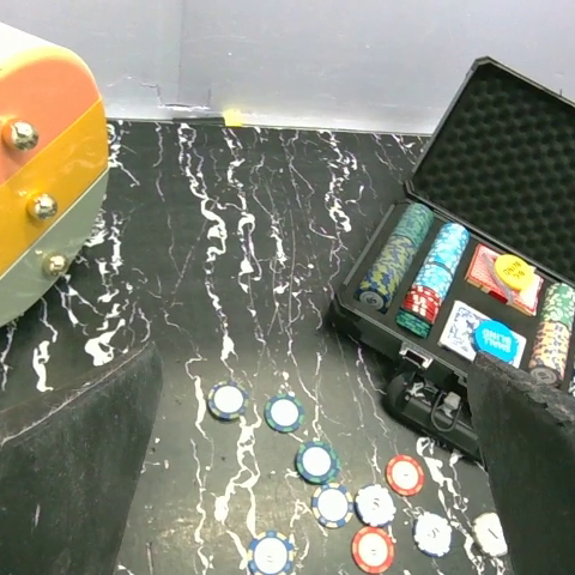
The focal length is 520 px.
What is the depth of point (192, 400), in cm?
50.7
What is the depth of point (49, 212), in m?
0.427
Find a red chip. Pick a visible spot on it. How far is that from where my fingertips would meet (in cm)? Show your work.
Where the fingertips would meet: at (310, 354), depth ≈ 14.9 cm
Red chip: at (371, 542), depth ≈ 47.5 cm
Forward = object depth - fingertip depth = 47.5 - 14.9 = 32.6 cm
Right of the fingertips ≈ 5.1 cm
Down from the fingertips ≈ 21.2 cm
Total distance = √(forward² + right² + down²) = √(32.6² + 5.1² + 21.2²) = 39.2 cm
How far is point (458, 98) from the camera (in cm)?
68.2
